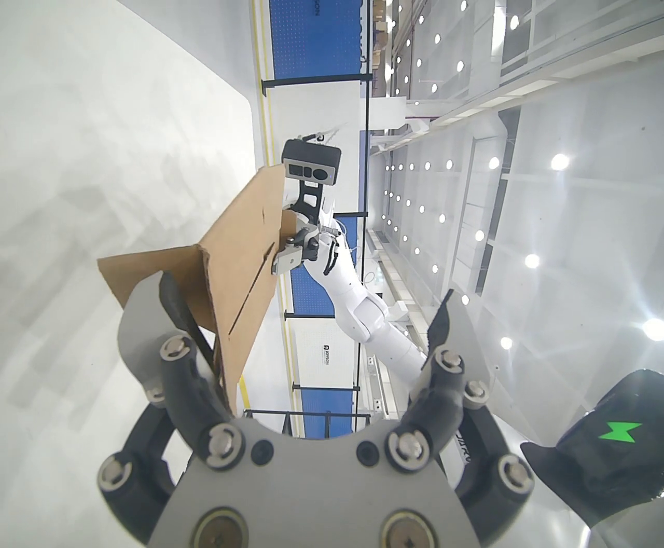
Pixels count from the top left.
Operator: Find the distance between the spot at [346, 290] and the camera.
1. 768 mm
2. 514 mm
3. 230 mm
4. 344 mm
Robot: 2
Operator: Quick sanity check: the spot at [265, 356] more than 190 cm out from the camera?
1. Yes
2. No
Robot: 1
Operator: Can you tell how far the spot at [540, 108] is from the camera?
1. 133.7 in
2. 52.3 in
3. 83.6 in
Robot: 1
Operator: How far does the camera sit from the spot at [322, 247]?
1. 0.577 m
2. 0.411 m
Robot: 2
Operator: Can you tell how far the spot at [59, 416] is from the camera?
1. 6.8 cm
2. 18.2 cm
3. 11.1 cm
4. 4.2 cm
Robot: 2
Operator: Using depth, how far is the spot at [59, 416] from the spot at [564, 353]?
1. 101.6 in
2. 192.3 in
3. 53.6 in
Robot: 2
